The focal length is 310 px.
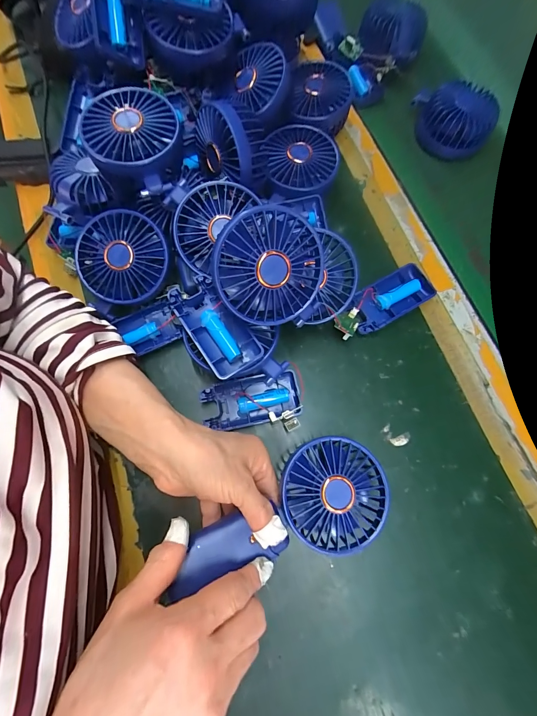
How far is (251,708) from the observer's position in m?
0.24

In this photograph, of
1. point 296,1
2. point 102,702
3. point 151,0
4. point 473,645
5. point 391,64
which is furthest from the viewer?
point 391,64

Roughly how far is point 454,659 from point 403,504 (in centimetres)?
12.1

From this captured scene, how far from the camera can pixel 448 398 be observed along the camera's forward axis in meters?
0.31

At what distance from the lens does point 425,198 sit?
425 millimetres

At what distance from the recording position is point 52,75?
1.403 ft

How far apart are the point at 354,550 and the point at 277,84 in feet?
1.45

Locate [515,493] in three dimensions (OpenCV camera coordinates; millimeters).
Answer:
(230, 126, 289)

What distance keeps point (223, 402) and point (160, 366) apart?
0.246 feet

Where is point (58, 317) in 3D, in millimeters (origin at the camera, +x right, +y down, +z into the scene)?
(-170, -33, 250)

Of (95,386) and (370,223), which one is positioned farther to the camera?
(370,223)

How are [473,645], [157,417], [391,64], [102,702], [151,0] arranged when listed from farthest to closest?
[391,64] > [151,0] > [473,645] > [157,417] > [102,702]

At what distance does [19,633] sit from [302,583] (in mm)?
199

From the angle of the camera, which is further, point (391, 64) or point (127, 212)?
point (391, 64)

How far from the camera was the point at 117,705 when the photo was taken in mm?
146

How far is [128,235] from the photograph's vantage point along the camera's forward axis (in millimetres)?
298

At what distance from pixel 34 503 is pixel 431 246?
42.6 cm

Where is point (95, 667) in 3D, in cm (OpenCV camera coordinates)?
(-8.7, 15.7, 15.7)

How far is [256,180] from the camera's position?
31.5 centimetres

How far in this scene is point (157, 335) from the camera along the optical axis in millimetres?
316

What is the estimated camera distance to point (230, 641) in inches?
6.84

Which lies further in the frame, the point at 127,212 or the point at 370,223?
the point at 370,223

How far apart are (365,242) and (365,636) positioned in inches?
14.95
